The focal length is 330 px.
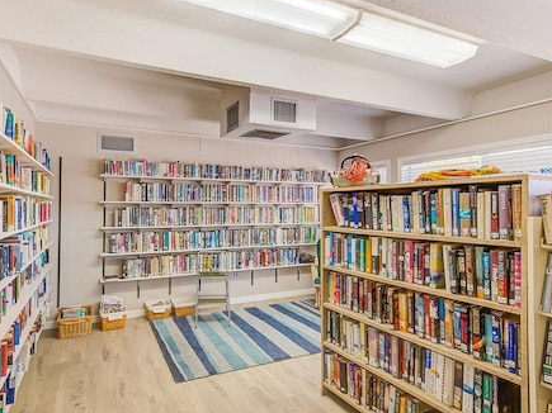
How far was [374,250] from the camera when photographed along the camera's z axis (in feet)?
7.21

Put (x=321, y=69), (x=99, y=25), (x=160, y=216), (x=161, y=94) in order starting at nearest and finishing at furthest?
(x=99, y=25), (x=321, y=69), (x=161, y=94), (x=160, y=216)

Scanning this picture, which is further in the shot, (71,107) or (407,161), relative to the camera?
(407,161)

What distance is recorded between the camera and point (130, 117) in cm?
399

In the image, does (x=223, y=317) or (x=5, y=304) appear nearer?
(x=5, y=304)

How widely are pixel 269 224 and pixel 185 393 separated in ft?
9.47

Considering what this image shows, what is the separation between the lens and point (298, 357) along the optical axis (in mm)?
3176

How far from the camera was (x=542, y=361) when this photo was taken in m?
1.53

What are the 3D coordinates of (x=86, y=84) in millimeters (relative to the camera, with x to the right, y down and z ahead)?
(-1855, -1192, 3107)

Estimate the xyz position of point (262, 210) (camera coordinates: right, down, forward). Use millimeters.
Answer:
(-241, 75, 5023)

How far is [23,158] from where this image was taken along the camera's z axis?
7.90ft

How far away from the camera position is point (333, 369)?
2.51 metres

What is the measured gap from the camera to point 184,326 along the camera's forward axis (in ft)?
12.6

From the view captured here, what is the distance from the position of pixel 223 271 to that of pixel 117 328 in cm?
151

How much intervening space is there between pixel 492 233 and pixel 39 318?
3900 mm

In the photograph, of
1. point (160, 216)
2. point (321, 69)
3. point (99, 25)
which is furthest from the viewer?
point (160, 216)

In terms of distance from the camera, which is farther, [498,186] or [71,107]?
[71,107]

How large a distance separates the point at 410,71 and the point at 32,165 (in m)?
3.58

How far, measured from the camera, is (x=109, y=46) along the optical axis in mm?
2076

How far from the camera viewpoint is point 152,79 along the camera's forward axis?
10.9ft

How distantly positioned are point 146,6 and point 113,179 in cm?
248

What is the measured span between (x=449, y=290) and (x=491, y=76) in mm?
2694

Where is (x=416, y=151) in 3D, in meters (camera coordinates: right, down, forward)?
(1.75, -0.69, 4.52)
